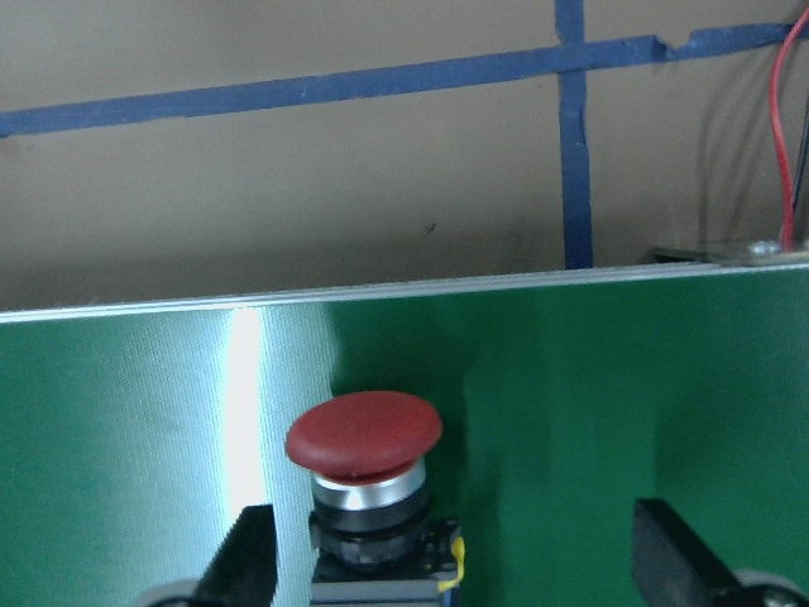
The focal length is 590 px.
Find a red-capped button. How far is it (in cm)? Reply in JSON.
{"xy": [358, 436], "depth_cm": 14.1}
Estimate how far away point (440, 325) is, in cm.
16.2
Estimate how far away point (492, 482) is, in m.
0.167
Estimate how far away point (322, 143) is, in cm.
22.9
